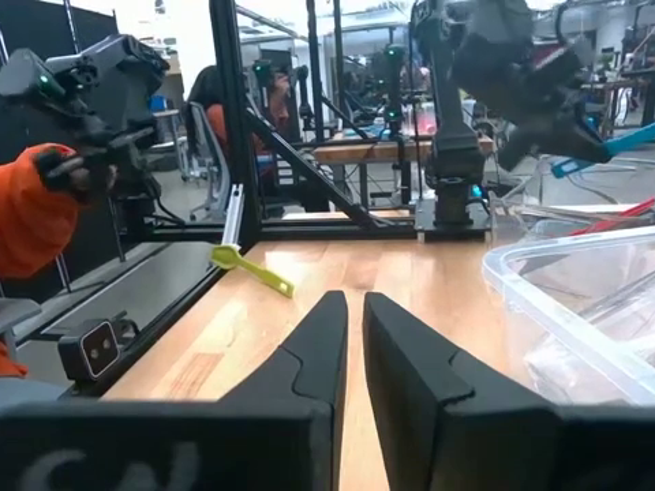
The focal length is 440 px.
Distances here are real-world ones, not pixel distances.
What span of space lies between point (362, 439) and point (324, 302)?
0.939 ft

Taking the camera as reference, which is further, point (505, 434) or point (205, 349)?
point (205, 349)

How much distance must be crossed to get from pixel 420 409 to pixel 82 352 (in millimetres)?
433

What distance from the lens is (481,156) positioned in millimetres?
693

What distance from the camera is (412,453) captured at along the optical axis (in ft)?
0.245

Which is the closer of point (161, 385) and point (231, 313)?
point (161, 385)

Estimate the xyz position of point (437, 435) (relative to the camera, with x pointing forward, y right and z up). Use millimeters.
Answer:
(63, 16, -27)

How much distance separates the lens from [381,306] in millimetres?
97

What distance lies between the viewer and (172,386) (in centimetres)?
42.1

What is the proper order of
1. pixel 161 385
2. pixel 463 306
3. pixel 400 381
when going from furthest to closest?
pixel 463 306 > pixel 161 385 > pixel 400 381

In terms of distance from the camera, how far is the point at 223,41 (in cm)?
74.7

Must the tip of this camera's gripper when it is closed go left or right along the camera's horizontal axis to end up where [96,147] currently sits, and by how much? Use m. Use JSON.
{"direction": "left", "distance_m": 0.266}

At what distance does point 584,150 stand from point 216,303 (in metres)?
0.487

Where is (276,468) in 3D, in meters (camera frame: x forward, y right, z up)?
(0.035, -0.004, -0.018)

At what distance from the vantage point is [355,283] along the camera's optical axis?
2.093 feet

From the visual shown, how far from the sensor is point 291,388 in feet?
0.205

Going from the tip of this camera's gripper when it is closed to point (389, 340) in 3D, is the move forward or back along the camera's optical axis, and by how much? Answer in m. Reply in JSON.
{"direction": "back", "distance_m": 0.026}

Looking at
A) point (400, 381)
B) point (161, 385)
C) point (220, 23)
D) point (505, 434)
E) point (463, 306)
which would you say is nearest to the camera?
point (505, 434)

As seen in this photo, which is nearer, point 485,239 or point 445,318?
point 445,318

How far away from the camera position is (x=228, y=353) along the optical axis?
474mm

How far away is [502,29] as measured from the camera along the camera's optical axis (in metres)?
0.470

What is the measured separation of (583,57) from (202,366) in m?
0.530

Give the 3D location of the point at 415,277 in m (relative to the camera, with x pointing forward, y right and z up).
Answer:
(0.641, 0.126, -0.046)

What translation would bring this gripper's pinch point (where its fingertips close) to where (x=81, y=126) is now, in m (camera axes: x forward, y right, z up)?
(0.364, -0.276, 0.149)

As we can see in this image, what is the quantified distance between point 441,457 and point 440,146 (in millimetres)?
672

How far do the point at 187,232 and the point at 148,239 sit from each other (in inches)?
3.96

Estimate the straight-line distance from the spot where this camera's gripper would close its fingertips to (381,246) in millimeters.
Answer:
688
